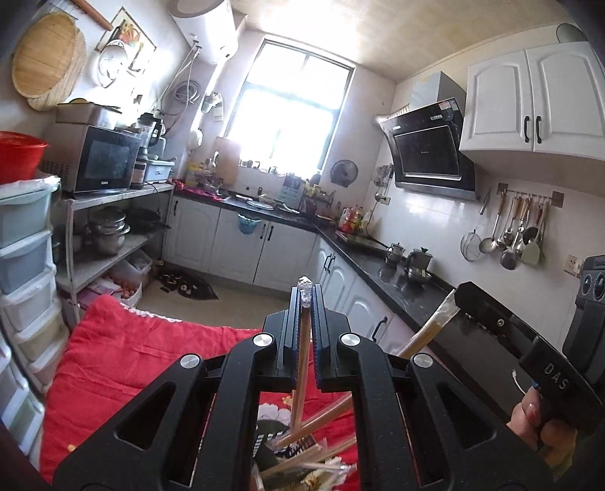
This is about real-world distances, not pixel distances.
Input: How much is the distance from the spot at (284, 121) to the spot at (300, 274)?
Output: distance from the spot at (284, 121) to the spot at (300, 274) is roughly 1.61 m
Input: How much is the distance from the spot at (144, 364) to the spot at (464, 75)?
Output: distance from the spot at (144, 364) to the spot at (464, 75) is roughly 2.40 m
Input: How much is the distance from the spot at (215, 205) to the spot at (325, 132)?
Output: distance from the spot at (215, 205) to the spot at (325, 132) is roughly 1.47 m
